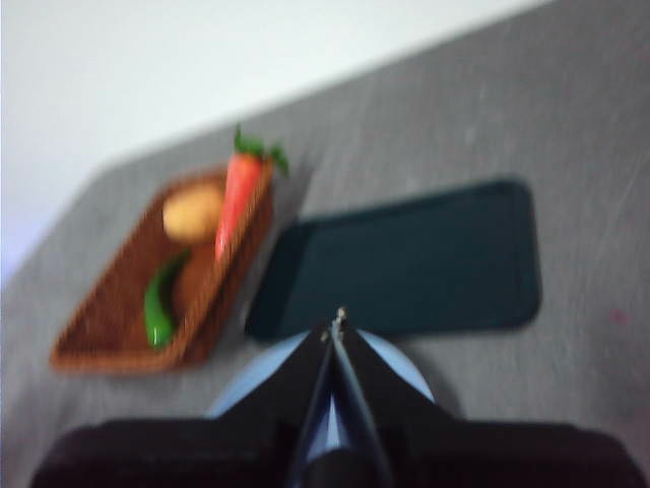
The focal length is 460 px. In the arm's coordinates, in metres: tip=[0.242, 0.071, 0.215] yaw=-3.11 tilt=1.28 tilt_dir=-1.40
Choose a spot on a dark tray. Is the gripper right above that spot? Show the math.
Dark tray: at (406, 259)
Where the gripper would land: below the picture
Error right in the picture ≈ -0.007 m
Error up in the picture ≈ 0.219 m
Picture right, in the arm's axes = (cos(yaw), sin(yaw)) = (cos(-3.11), sin(-3.11)) = (-1.000, -0.032)
Picture up, in the arm's axes = (-sin(yaw), cos(yaw)) = (0.032, -1.000)
Move = error right × picture right + error up × picture up = -0.007 × (-1.000, -0.032) + 0.219 × (0.032, -1.000) = (0.014, -0.219) m
New position = tip + move = (0.242, 0.071) + (0.014, -0.219) = (0.256, -0.148) m
Distance to move = √(0.014² + (-0.219)²) = 0.219 m
Lined up (within 0.02 m)? 0.219 ≥ 0.02, so no
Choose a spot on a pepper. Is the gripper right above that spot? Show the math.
Pepper: at (160, 302)
Where the gripper would land: below the picture
Error right in the picture ≈ -0.271 m
Error up in the picture ≈ 0.249 m
Picture right, in the arm's axes = (cos(yaw), sin(yaw)) = (cos(-3.11), sin(-3.11)) = (-1.000, -0.032)
Picture up, in the arm's axes = (-sin(yaw), cos(yaw)) = (0.032, -1.000)
Move = error right × picture right + error up × picture up = -0.271 × (-1.000, -0.032) + 0.249 × (0.032, -1.000) = (0.279, -0.240) m
New position = tip + move = (0.242, 0.071) + (0.279, -0.240) = (0.521, -0.169) m
Distance to move = √(0.279² + (-0.240)²) = 0.368 m
Lined up (within 0.02 m)? 0.368 ≥ 0.02, so no
